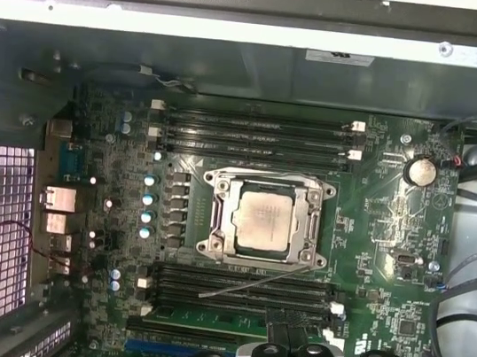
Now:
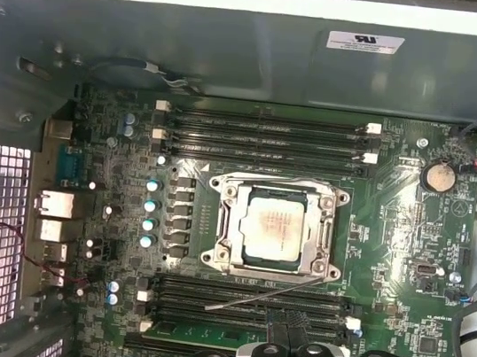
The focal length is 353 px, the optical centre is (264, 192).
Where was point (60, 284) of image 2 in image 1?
[66, 272]
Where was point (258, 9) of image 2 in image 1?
[235, 39]
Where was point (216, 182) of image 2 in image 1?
[210, 177]
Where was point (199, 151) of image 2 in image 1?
[193, 148]
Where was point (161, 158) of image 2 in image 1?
[158, 154]
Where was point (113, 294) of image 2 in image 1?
[115, 281]
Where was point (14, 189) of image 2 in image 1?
[20, 186]
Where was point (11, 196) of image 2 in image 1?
[17, 193]
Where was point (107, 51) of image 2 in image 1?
[103, 58]
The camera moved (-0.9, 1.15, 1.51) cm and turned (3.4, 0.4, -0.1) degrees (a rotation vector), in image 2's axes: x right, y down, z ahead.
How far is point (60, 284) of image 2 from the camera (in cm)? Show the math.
Same point in image 1: (66, 272)
Lens distortion: small
With the camera's turn undone = (66, 272) rotated by (-3.4, -0.4, 0.1) degrees = (59, 294)
Shift in y = 294 - 284 = 10 px
Pixels from centre = 294 - 192 = 102 px
Depth = (focal length * move down - pixels from centre * move ahead) / shift = (353 * 1.15 - 102 * 1.51) / 10 = (405.95 - 154.02) / 10 = 251.93 / 10 = 25.2 cm
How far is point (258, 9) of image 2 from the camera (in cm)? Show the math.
Same point in image 1: (235, 39)
Lens distortion: small
With the camera's turn undone = (235, 39) rotated by (-3.4, -0.4, 0.1) degrees = (233, 63)
Shift in y = 63 - 9 = 54 px
Pixels from centre = 63 - 192 = -129 px
Depth = (focal length * move down - pixels from centre * move ahead) / shift = (353 * 1.15 - (-129) * 1.51) / 54 = (405.95 - (-194.79)) / 54 = 600.74 / 54 = 11.1 cm
